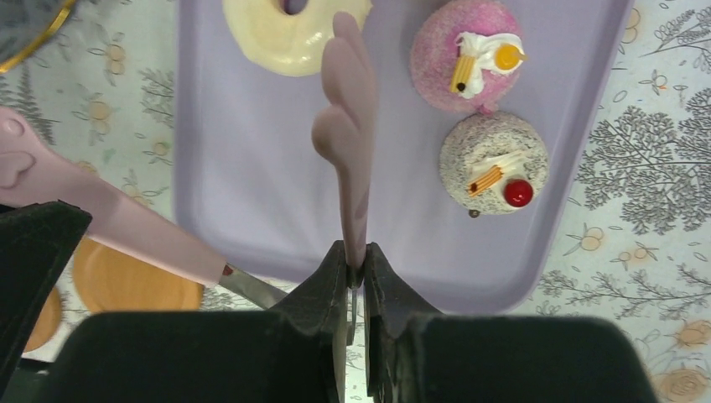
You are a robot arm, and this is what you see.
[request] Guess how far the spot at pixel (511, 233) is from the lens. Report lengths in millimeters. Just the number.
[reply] 213
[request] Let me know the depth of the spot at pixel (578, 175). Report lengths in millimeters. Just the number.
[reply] 204
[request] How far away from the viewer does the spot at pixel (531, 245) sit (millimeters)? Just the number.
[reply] 212
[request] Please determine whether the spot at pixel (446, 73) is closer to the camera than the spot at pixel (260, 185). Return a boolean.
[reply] true
